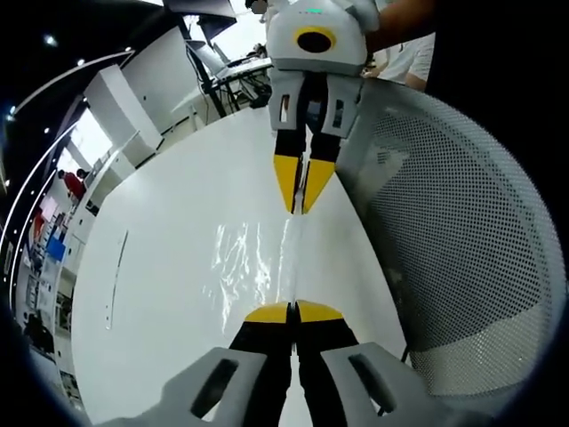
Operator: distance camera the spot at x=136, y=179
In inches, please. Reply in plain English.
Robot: Approximately 25.7 inches.
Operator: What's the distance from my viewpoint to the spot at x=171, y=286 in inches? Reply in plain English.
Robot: Somewhere near 10.5 inches.
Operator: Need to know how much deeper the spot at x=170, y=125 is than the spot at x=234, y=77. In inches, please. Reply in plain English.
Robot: 124.8 inches more distance.
